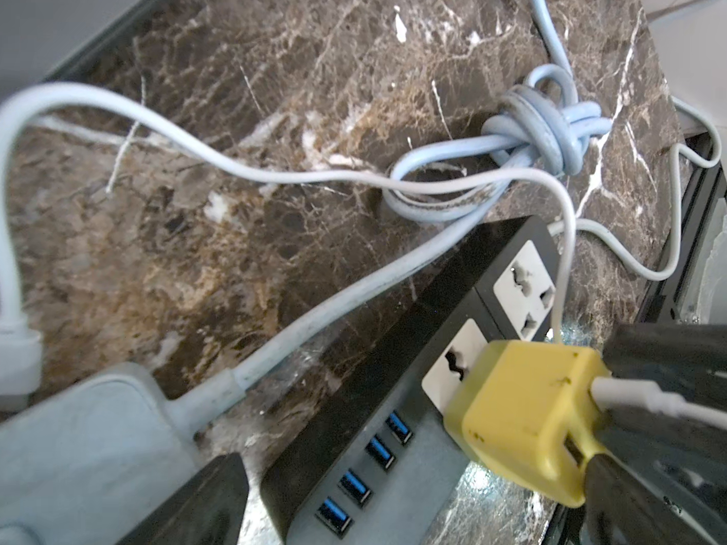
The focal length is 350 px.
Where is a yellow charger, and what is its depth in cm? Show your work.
Location: (524, 414)
Edge pixels: (466, 378), (593, 433)
Apparent size = √((593 − 466)² + (433 − 378)²) = 138 px
True size ≈ 4.5 cm
Distance from the camera = focal length × true size ÷ apparent size = 350 × 4.5 ÷ 138 = 11.4 cm
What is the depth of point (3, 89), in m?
0.08
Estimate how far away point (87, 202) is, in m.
0.10
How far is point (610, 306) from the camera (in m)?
0.26
